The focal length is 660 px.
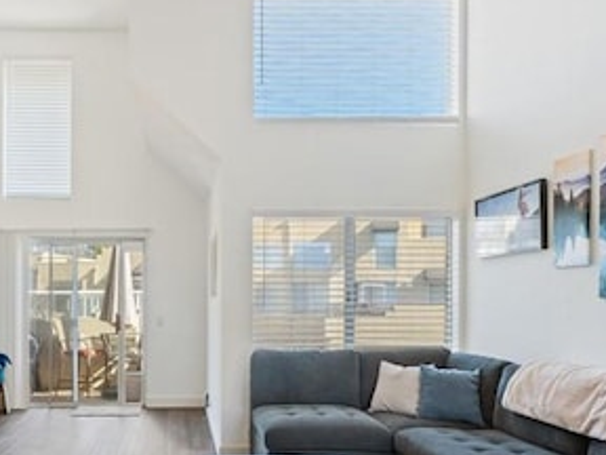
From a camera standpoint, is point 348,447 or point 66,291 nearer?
point 348,447

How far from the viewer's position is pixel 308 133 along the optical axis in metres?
5.70

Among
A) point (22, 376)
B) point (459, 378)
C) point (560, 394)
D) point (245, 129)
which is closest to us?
point (560, 394)

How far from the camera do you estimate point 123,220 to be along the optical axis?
25.4 feet

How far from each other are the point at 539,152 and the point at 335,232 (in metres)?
1.73

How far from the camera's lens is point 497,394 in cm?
436

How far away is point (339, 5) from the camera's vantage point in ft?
19.3

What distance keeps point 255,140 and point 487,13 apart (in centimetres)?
202

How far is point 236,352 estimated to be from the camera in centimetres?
544

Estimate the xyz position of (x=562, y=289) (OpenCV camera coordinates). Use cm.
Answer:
(157, 40, 422)

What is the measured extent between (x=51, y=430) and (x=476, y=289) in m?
4.16

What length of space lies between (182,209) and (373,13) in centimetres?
322

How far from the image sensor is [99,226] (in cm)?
767

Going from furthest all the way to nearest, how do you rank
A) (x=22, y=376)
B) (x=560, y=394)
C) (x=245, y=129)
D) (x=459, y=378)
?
1. (x=22, y=376)
2. (x=245, y=129)
3. (x=459, y=378)
4. (x=560, y=394)

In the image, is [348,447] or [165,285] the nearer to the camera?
[348,447]

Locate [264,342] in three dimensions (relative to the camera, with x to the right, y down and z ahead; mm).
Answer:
(-334, 971, 5485)

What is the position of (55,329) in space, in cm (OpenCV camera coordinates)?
(-300, 123, 769)

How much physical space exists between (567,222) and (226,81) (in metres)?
2.89

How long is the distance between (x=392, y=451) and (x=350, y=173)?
2428 mm

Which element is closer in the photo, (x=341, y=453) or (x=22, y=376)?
(x=341, y=453)

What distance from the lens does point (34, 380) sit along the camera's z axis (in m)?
7.58

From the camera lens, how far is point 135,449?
534 centimetres

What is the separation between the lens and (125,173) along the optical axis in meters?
7.80
